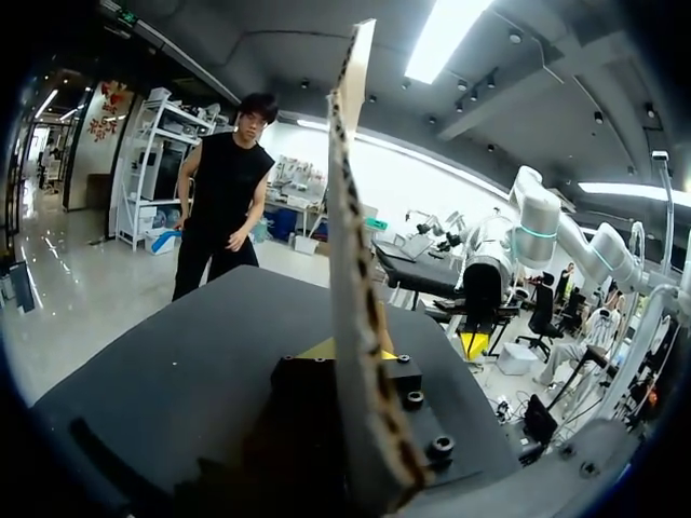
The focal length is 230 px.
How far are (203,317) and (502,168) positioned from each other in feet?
18.862

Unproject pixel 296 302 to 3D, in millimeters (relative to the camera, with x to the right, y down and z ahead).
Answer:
(-132, 128, 571)

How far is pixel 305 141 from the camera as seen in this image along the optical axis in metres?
4.548

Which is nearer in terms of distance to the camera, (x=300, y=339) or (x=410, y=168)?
(x=300, y=339)

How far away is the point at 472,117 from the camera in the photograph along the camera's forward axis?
8.603ft

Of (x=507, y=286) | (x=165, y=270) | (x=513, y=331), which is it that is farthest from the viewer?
(x=513, y=331)

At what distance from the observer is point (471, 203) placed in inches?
187.39

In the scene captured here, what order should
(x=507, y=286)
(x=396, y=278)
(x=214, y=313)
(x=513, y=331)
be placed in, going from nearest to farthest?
(x=507, y=286)
(x=214, y=313)
(x=396, y=278)
(x=513, y=331)

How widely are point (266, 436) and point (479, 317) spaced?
1.160ft

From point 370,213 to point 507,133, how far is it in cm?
333.6

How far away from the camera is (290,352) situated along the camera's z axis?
0.373 metres

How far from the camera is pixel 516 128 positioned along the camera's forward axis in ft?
8.874

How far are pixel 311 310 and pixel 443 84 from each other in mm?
3694

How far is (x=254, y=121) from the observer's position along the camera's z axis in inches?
34.57

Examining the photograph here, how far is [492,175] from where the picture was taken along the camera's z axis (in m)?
4.165

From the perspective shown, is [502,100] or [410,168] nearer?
[502,100]

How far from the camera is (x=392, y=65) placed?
97.01 inches

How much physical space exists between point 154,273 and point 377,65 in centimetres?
397.6

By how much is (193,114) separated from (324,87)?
2.761 meters

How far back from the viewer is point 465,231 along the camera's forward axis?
4.564 ft

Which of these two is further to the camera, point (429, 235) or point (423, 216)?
point (423, 216)

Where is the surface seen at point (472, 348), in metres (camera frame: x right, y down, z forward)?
(0.177, 0.134, 0.267)

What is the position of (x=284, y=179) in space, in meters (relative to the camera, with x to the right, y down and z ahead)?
(-1.363, -1.596, 4.639)
